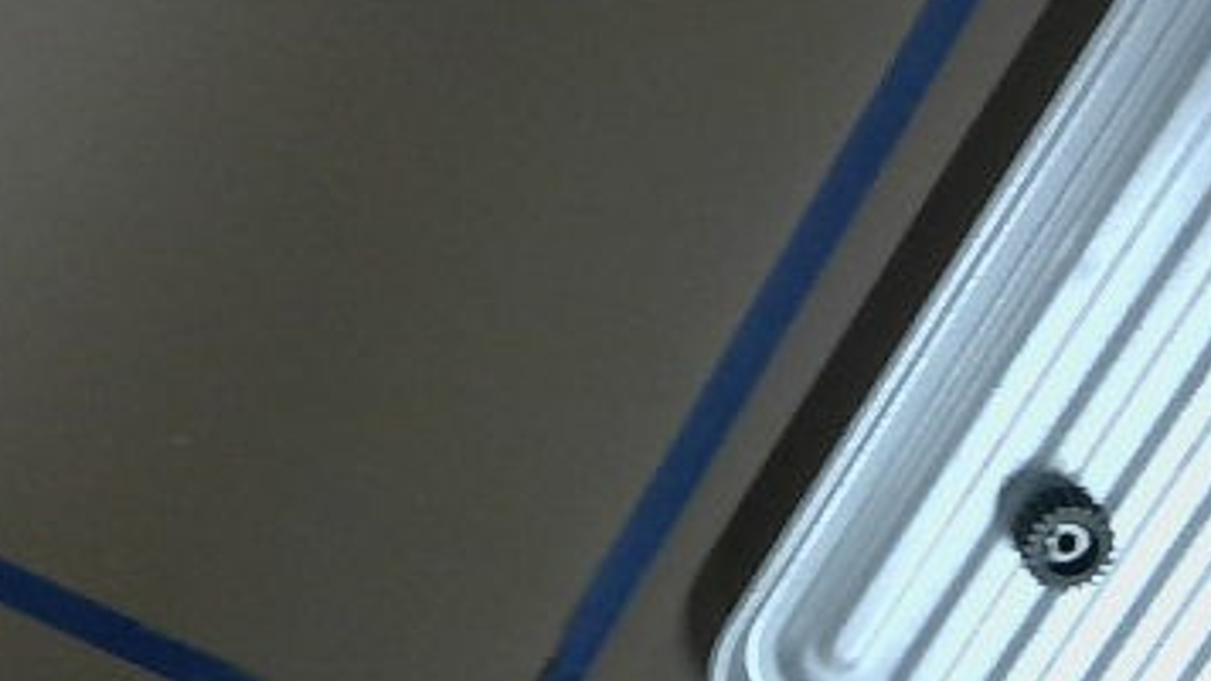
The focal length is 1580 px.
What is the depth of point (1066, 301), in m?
0.348
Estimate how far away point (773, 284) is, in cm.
34.4
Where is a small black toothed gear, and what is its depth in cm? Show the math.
Location: (1059, 526)
Edges: (1024, 497), (1096, 570)
Size in the image = √((1096 - 1024)² + (570 - 497)²) = 103 px
Real size ≈ 2.3 cm
Depth = focal length × real size / size in the image = 1580 × 2.3 / 103 = 35.3 cm
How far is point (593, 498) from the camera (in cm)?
35.4
